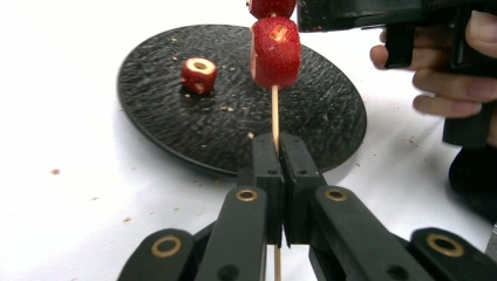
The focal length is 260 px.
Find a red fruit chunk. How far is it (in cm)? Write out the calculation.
Position in the image: (274, 49)
Endpoints: (276, 16), (276, 84)
Size in pixels = 84 - 16 = 68 px
True size ~ 2.3 cm
Distance = focal length * true size / size in pixels = 260 * 2.3 / 68 = 8.8 cm
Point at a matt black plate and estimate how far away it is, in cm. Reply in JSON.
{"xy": [201, 125], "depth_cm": 18.5}
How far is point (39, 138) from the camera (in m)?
0.167
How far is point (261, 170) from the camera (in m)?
0.080
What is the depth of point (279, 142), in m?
0.102
